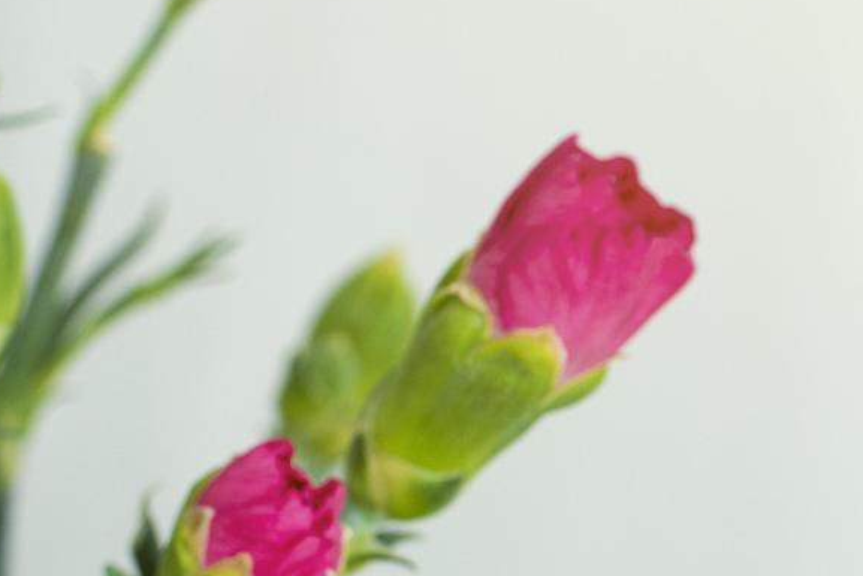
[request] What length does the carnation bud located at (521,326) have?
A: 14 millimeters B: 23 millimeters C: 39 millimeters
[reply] C: 39 millimeters
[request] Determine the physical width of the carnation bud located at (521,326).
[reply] 17 millimeters
